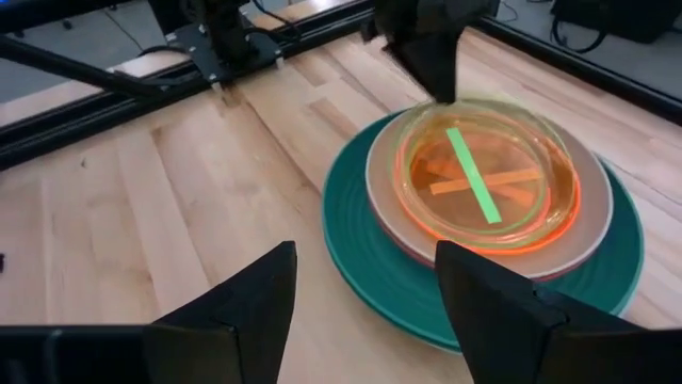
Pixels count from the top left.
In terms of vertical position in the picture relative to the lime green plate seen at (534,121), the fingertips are further down.
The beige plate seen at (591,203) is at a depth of 0.278 m.
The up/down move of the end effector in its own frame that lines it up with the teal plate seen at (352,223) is 0.076 m down.
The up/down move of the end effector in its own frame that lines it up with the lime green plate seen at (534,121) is 0.005 m up.
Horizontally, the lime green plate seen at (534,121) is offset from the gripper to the right.
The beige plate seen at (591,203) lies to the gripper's right.
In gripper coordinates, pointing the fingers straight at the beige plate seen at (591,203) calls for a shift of 0.195 m right and 0.049 m down.
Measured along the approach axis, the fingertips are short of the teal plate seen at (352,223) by 0.180 m.
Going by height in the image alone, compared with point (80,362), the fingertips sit higher.
